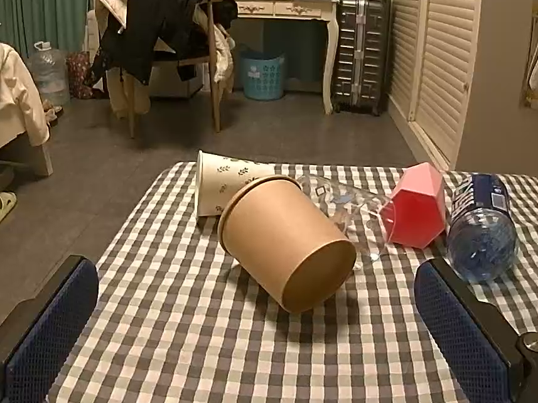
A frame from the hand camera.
Distance of the blue basket from the lens (meters)? Answer: approx. 2.4 metres
Depth-wise, which is further back, the silver suitcase or the brown paper cup @ 299,257? Answer: the silver suitcase
The brown paper cup @ 299,257 less wide than 0.1 metres? True or false? Answer: true
what length is the brown paper cup @ 299,257
(in meters) Answer: approx. 0.1 metres
Say how far the silver suitcase @ 358,76 is from the blue basket @ 261,70. (in meters) Answer: approx. 0.6 metres
